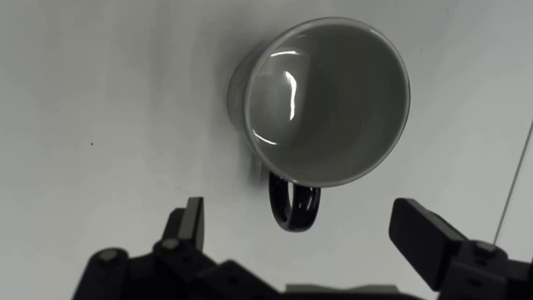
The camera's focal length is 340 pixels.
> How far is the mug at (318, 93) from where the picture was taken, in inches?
Depth: 10.3 in.
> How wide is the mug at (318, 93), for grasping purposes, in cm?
roughly 8.4 cm
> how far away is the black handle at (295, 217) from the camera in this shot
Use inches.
It's roughly 8.8 in from the lens.
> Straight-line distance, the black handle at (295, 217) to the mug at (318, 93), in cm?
Roughly 9.9 cm in a straight line.
